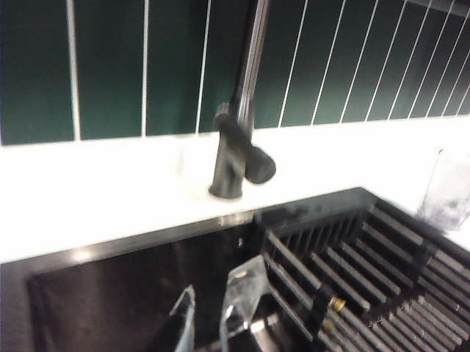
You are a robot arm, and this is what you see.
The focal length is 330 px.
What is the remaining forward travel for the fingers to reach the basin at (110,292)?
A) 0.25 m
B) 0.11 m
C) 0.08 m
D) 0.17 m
D) 0.17 m
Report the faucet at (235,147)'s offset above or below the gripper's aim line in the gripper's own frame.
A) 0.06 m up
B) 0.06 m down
B) 0.06 m down
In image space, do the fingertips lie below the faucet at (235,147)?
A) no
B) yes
B) yes
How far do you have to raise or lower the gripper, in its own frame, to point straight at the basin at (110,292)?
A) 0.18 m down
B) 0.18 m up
A) 0.18 m down
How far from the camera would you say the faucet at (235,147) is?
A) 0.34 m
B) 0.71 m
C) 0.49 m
A) 0.34 m
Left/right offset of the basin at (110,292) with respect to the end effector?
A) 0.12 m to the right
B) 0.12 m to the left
B) 0.12 m to the left
